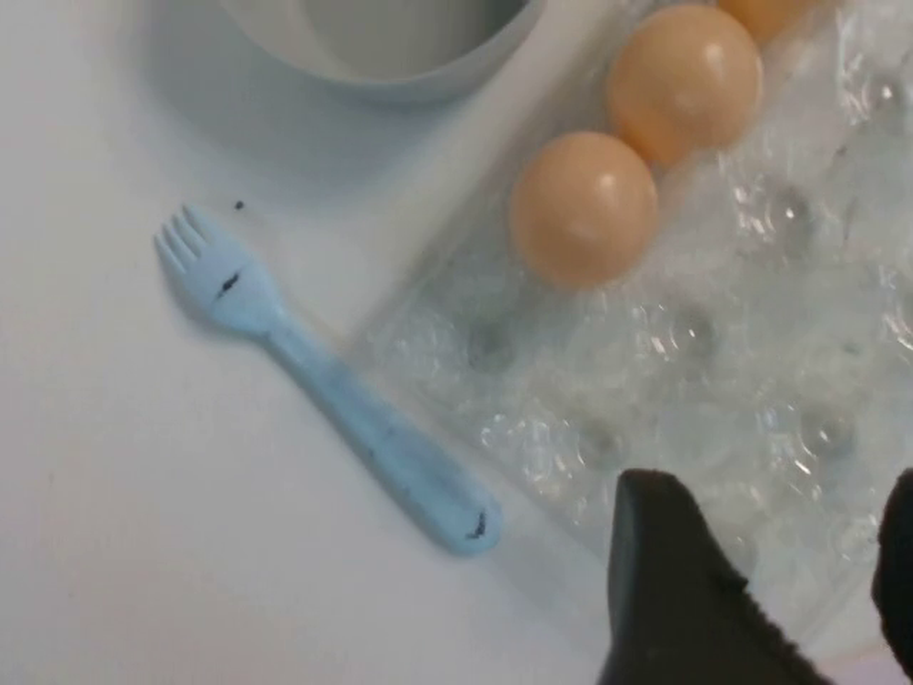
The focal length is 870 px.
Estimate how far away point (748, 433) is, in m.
0.289
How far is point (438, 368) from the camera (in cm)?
31.5
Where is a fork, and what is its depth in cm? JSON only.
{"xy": [223, 281], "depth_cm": 33.1}
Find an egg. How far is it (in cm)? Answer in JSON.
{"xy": [585, 203], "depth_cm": 25.5}
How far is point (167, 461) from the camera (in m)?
0.333
